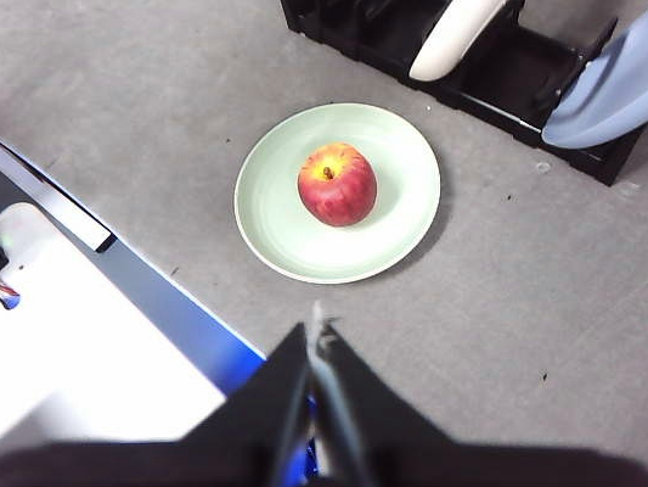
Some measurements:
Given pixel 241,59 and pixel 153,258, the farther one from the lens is pixel 241,59.
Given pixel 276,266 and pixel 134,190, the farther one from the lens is pixel 134,190.
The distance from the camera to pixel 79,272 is 56.8cm.
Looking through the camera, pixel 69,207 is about 60.7cm away.
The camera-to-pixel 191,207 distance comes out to 57.2cm.
